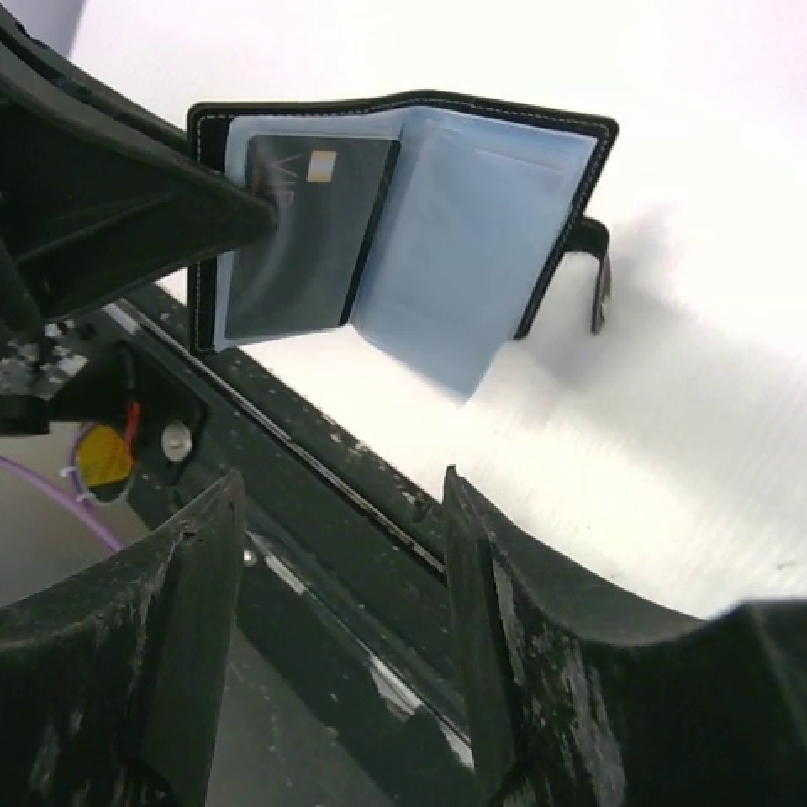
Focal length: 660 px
Question: how far forward must the claw go to be level with the black credit card at (295, 281)
A) 11.4cm
B) 17.8cm
Answer: A) 11.4cm

Question: In the left-right direction, how far is the wallet at (429, 209) from the fingers?
A) left: 2.9cm
B) right: 2.9cm
Answer: B) right: 2.9cm

Question: What's the along-axis gap between the gripper tips and the wallet at (429, 209)?
A) 8.6cm
B) 19.1cm
C) 12.8cm
Answer: C) 12.8cm

Question: How far across, left or right, is the black credit card at (295, 281) from the jaws?
A) right: 2.1cm
B) left: 2.1cm
Answer: B) left: 2.1cm

